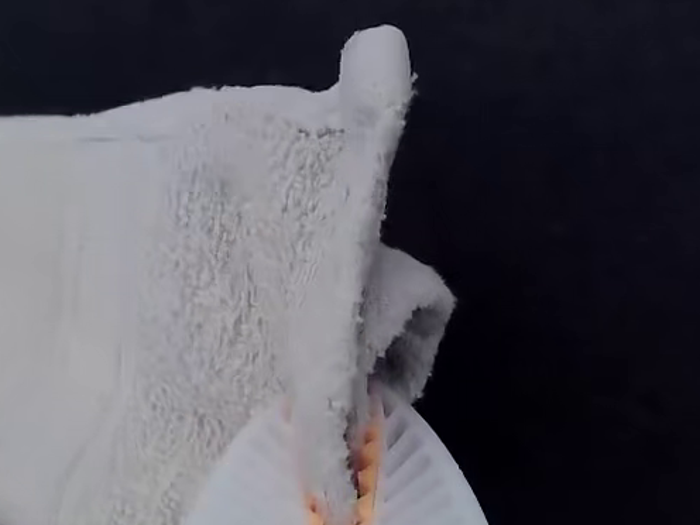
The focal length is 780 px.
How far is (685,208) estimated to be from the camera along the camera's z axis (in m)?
0.142

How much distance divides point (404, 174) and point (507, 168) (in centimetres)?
2.3

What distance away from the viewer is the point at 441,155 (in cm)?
16.5

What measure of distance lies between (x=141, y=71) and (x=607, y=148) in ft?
0.414

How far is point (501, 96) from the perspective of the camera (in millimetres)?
162

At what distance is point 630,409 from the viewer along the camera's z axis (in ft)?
0.454

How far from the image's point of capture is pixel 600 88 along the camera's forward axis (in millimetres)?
154

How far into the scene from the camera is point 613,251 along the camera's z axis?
146mm

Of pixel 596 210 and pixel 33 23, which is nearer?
pixel 596 210

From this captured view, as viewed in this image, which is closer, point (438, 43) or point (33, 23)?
point (438, 43)

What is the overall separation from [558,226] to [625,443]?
4.6 cm

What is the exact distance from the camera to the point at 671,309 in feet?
0.456

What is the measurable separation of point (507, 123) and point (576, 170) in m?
0.018

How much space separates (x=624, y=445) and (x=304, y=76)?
0.111m

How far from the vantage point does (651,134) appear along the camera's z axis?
0.484ft

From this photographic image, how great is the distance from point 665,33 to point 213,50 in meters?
0.114

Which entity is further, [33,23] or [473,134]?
[33,23]

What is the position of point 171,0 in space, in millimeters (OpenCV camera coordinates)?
(-50, -75, 206)

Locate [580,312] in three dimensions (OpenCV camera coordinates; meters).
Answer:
(0.045, 0.010, 0.146)

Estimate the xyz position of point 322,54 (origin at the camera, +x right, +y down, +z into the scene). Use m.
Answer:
(-0.006, -0.050, 0.181)

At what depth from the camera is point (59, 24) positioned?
0.224 m
